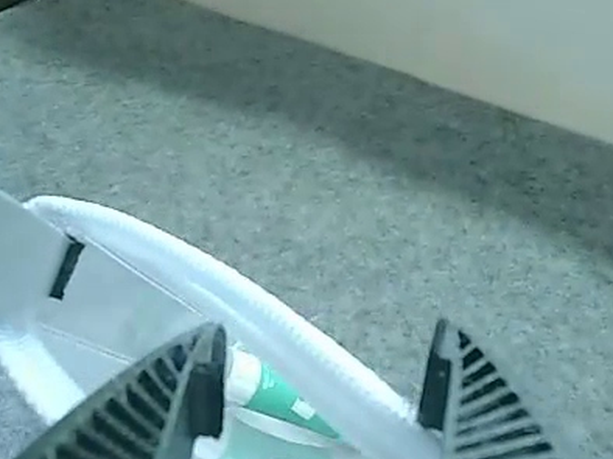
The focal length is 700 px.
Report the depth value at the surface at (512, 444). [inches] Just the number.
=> 3.8
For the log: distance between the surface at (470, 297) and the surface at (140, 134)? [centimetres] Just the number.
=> 26.5
